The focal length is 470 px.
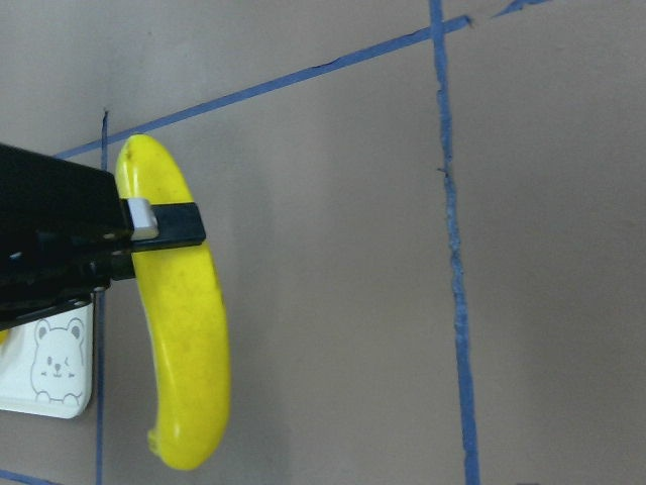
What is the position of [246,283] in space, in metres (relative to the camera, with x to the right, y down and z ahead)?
(-0.072, 0.039, 0.431)

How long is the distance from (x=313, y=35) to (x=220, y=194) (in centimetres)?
17.0

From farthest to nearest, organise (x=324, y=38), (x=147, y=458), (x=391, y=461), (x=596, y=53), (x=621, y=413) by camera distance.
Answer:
1. (x=147, y=458)
2. (x=324, y=38)
3. (x=391, y=461)
4. (x=596, y=53)
5. (x=621, y=413)

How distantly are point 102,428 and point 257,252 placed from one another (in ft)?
0.921

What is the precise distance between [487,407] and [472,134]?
19.3 centimetres

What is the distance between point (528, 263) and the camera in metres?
0.316

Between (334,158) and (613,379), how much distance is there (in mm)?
255

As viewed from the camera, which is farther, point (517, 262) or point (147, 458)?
point (147, 458)

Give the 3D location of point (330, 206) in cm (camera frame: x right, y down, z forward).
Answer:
(0.5, -2.9, 39.5)

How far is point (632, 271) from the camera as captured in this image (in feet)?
0.940

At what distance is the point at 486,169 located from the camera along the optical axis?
0.334m

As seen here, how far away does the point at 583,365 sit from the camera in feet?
0.968

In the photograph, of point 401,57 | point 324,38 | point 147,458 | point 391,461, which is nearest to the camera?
point 391,461

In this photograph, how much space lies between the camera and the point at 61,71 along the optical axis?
2.012 ft

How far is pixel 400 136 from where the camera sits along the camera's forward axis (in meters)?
0.369

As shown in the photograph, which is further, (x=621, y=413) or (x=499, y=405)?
(x=499, y=405)

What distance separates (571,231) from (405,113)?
150 millimetres

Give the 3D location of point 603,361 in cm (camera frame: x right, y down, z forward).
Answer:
(17.4, 7.5, 29.0)

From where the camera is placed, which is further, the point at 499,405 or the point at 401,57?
the point at 401,57

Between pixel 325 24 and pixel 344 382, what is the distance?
0.307 metres

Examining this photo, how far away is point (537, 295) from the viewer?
31.2 cm

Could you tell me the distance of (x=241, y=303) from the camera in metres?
0.433

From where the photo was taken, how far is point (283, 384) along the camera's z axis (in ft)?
1.323
